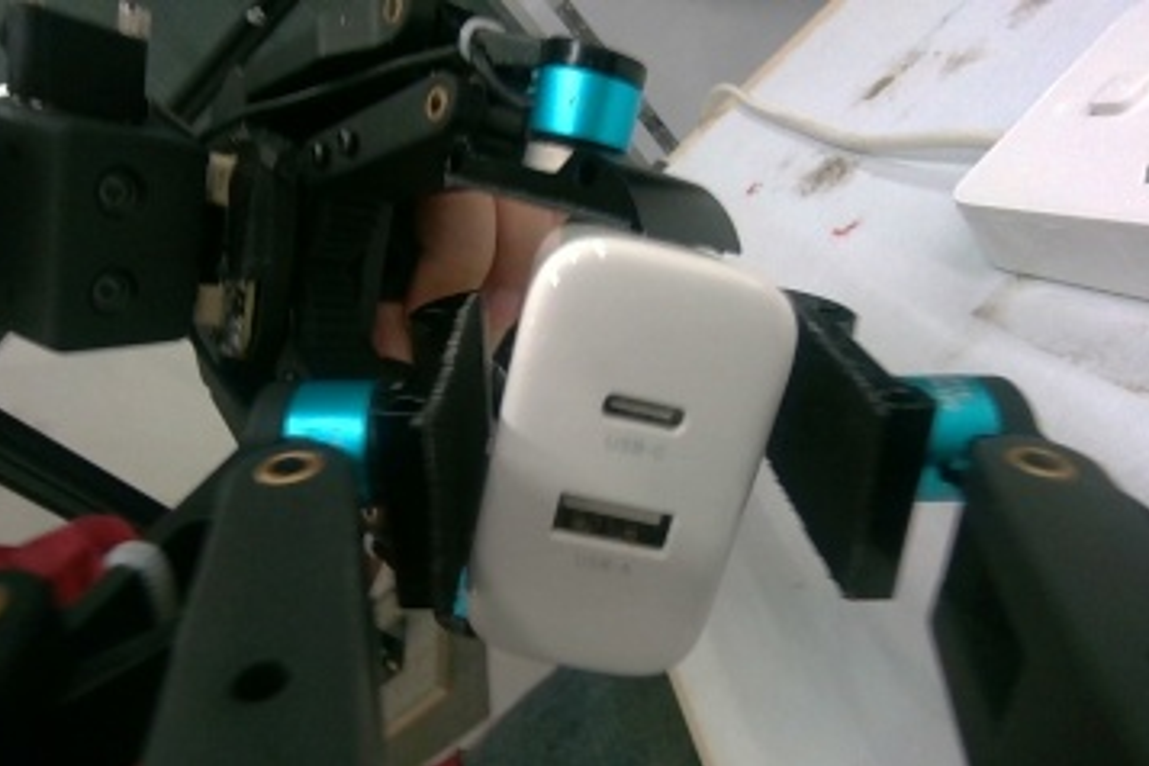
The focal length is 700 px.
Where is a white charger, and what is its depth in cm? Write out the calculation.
Pixel: (658, 333)
Edge pixels: (575, 664), (679, 249)
Apparent span = sqrt((679 - 575)^2 + (664 - 249)^2) = 428 px
True span ≈ 5.5 cm
Distance = focal length * true span / apparent span = 700 * 5.5 / 428 = 9.0 cm
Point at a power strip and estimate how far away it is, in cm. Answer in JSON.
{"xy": [1102, 197], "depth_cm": 17.5}
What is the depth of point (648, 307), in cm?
8.5
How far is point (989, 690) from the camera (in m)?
0.071
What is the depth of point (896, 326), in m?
0.240
